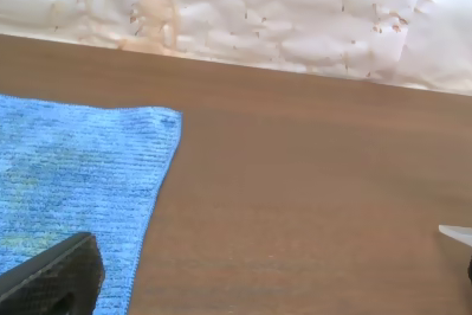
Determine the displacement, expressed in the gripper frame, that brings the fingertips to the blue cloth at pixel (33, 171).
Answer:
Left by 9.0 in, down by 4.8 in and forward by 7.7 in.
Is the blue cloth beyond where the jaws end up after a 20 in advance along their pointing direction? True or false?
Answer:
False.
